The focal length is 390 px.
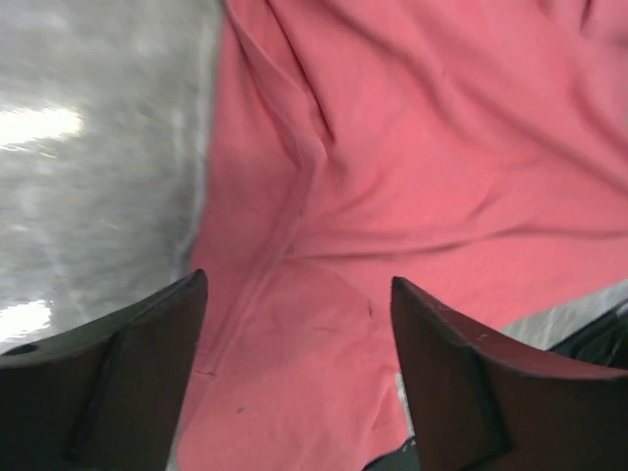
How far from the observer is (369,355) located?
11.88 inches

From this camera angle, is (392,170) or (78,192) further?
(392,170)

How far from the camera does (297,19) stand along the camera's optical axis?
229mm

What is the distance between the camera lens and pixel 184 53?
204 mm

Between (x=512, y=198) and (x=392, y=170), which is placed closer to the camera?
(x=392, y=170)

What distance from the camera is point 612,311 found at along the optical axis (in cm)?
50.3

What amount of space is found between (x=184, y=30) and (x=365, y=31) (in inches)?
4.63

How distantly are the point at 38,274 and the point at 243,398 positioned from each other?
142mm

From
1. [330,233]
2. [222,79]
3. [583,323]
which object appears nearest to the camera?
[222,79]

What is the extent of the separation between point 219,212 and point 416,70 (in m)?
0.177

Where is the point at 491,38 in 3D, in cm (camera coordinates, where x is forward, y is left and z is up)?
(31.1, -14.6, 16.3)

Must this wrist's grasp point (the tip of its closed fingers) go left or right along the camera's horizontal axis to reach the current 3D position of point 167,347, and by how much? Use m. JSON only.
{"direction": "left", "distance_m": 0.036}

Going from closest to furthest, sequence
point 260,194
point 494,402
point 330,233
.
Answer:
point 494,402
point 260,194
point 330,233

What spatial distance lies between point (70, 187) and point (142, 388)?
0.445 feet

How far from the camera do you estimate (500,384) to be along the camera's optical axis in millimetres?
62

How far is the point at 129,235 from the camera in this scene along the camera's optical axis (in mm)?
204

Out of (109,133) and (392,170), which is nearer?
(109,133)

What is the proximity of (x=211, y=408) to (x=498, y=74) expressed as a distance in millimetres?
341

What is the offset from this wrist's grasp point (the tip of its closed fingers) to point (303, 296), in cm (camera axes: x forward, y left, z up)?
(11.5, 0.0, -2.3)

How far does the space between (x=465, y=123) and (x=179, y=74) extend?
22.3 centimetres

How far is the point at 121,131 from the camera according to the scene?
195 millimetres

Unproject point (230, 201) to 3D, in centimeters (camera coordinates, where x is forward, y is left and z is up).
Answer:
(22.8, 4.9, 2.2)

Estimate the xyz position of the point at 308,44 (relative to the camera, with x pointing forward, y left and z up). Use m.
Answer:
(0.235, 0.002, 0.119)

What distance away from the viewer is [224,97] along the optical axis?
0.714 ft

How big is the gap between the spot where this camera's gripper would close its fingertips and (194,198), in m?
0.100

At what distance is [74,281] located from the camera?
19.5cm

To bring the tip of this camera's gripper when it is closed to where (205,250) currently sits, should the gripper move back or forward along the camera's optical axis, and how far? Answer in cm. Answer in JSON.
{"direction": "forward", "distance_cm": 7.6}
